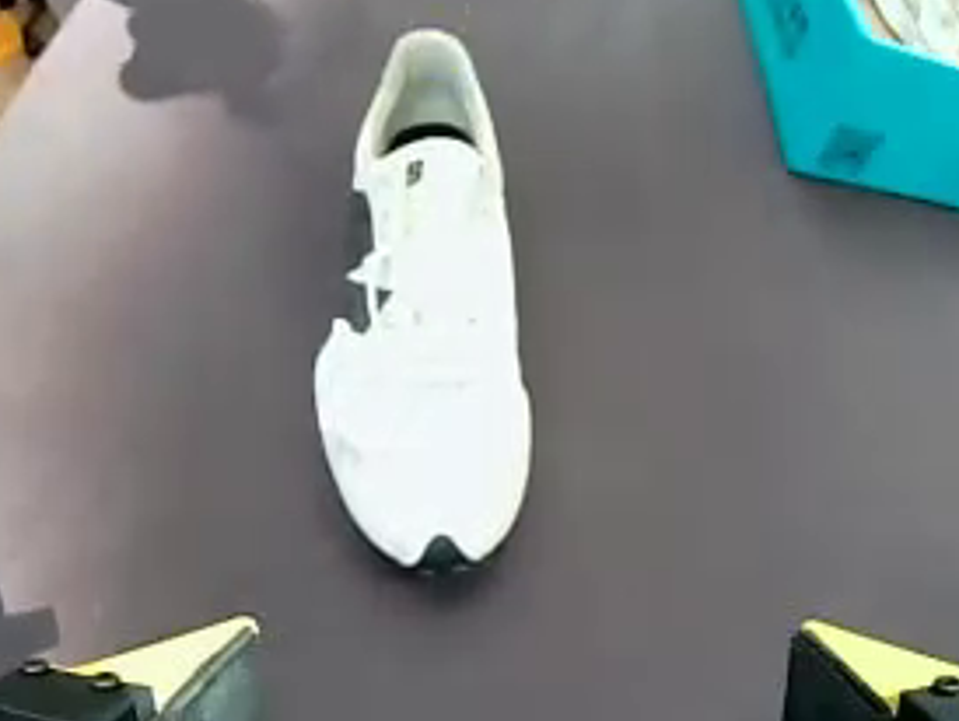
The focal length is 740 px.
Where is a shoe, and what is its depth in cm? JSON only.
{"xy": [421, 390], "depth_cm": 33.0}
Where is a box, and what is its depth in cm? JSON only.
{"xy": [873, 117], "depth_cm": 47.5}
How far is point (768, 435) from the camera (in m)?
0.426
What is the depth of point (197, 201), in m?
0.454
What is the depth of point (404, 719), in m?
0.327
